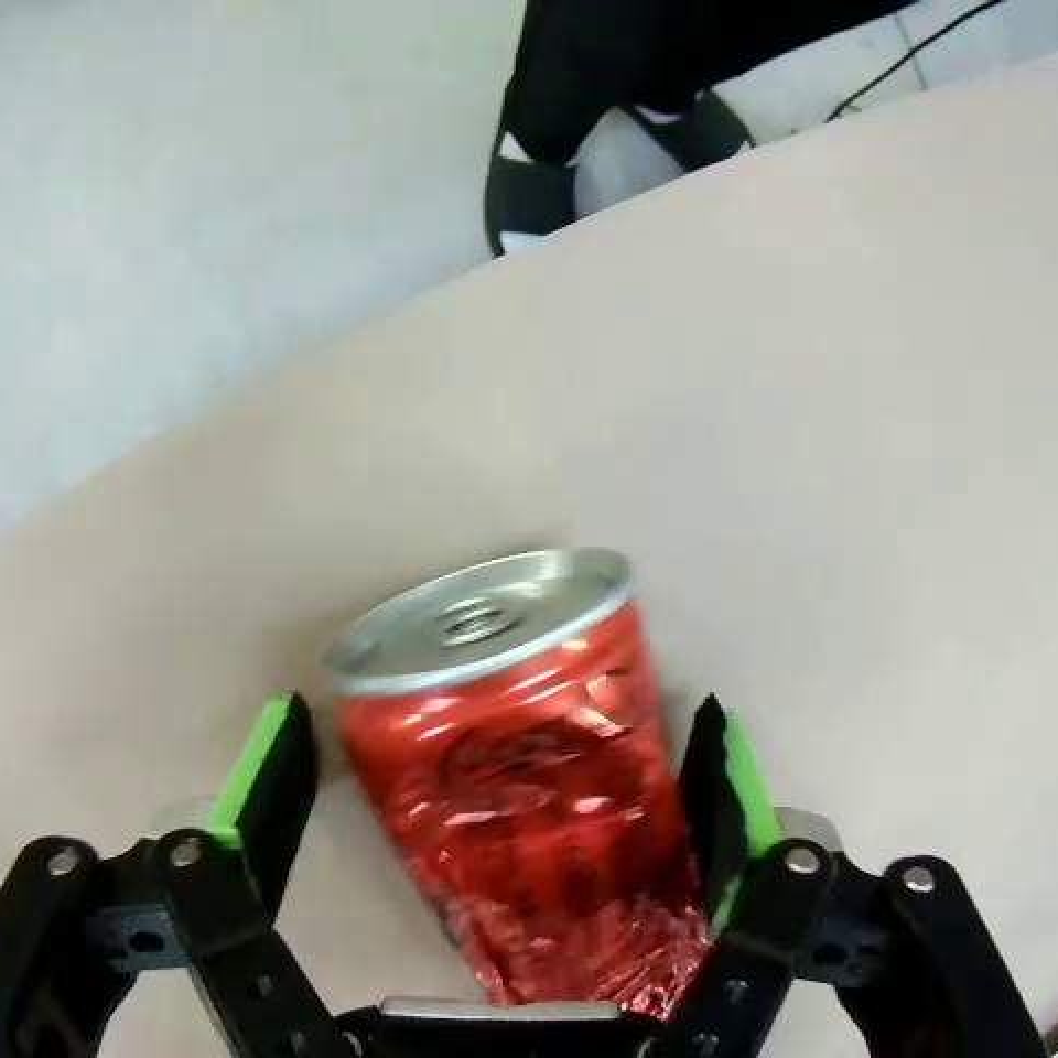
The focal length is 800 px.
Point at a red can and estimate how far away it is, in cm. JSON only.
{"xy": [505, 743], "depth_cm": 11.2}
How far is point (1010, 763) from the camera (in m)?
0.17
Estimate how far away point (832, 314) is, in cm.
14.9
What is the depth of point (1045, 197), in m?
0.15
